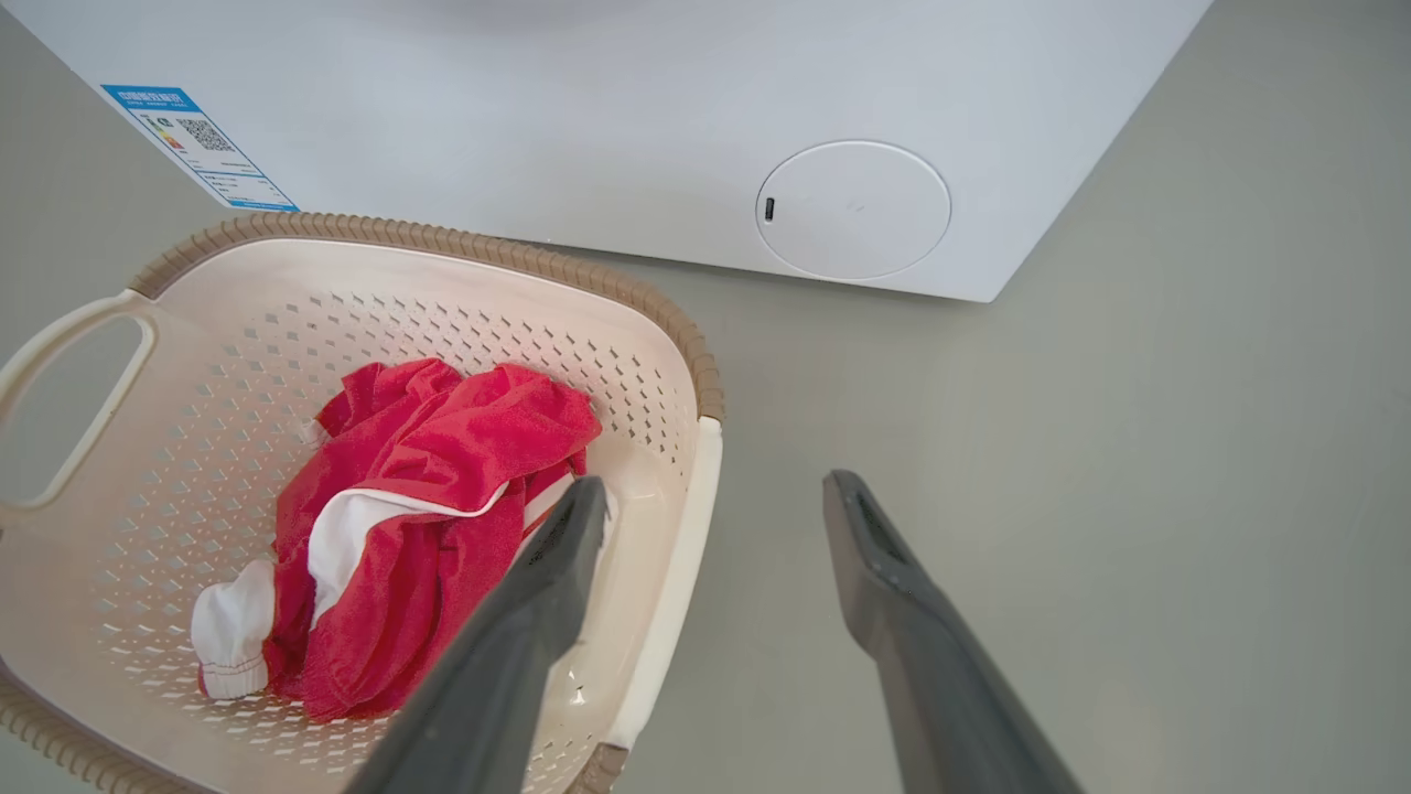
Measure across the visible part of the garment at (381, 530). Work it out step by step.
Actual size ~ 20.2 cm
Edges: (256, 690), (511, 365)
Apparent size = sqrt((511 - 256)**2 + (690 - 365)**2) = 413 px
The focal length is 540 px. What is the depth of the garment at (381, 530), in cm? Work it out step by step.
Depth = focal length * actual size / apparent size = 540 * 20.2 / 413 = 26.4 cm
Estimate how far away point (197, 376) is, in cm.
26.4
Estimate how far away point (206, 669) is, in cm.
25.2
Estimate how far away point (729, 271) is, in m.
0.410
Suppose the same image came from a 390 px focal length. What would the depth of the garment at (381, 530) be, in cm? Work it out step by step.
Depth = focal length * actual size / apparent size = 390 * 20.2 / 413 = 19.1 cm
